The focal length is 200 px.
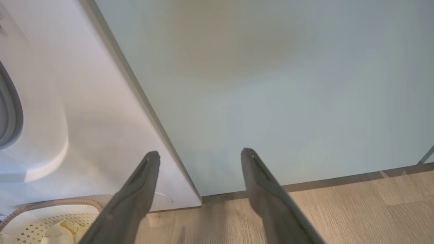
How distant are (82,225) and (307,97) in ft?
1.802

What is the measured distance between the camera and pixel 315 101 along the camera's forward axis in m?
0.247

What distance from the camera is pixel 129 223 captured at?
65mm

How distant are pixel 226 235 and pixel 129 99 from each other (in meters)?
0.362

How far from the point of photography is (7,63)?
195 millimetres

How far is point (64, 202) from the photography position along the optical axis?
0.376 m

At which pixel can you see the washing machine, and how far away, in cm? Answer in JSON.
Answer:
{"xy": [75, 86], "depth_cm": 20.2}

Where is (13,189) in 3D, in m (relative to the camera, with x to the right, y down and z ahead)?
(-0.411, 0.136, 0.345)

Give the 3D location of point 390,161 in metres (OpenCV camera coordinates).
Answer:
(0.312, 0.071, 0.364)

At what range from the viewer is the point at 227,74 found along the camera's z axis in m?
0.209

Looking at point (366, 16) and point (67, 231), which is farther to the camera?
point (67, 231)

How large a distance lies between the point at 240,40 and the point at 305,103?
4.70 inches

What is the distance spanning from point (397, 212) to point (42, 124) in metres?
0.664

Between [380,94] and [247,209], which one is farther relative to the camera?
[247,209]

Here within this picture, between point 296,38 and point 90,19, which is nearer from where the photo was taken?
point 90,19

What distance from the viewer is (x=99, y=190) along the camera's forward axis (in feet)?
1.192

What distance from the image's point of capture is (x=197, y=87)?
21.7 cm

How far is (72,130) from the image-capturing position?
0.243 metres
